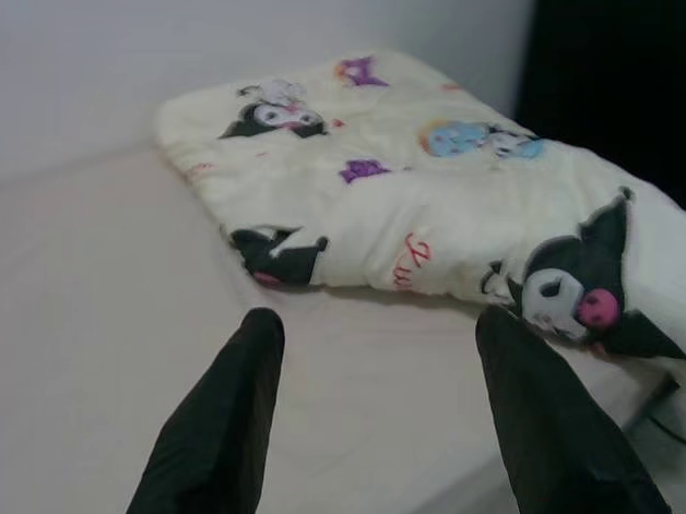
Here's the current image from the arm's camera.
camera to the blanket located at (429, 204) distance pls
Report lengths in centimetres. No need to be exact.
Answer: 52cm
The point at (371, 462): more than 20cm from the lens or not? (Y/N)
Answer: Y
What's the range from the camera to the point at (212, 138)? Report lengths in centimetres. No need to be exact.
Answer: 81cm
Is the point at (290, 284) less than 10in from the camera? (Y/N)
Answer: N
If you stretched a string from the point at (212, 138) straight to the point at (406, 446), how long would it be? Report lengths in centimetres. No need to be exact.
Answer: 62cm
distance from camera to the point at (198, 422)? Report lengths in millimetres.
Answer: 67mm
